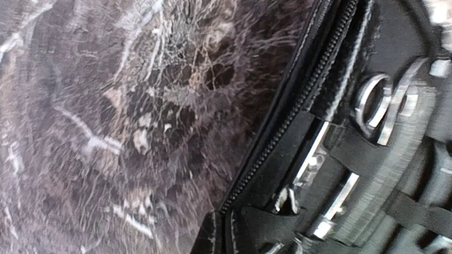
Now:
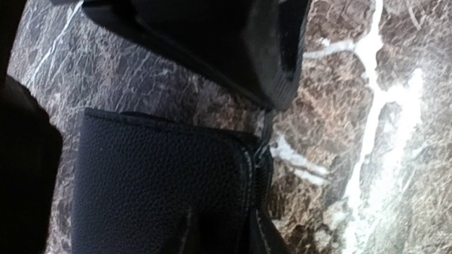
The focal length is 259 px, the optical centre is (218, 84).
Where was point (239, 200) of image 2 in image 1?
moved
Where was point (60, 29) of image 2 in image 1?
out of view
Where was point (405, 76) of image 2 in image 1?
out of view
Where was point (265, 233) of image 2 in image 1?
on the gripper
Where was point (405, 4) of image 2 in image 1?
out of view
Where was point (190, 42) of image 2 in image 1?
moved
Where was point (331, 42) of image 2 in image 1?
out of view
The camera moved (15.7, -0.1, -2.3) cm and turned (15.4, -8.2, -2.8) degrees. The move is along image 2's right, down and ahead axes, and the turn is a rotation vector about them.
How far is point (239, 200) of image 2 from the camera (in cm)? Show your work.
Same point in image 1: it moved, so can't triangulate
Depth by eye ≈ 8.9 cm
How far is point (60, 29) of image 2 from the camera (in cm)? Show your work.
Same point in image 1: out of view, so can't triangulate
Depth by eye ≈ 19.6 cm
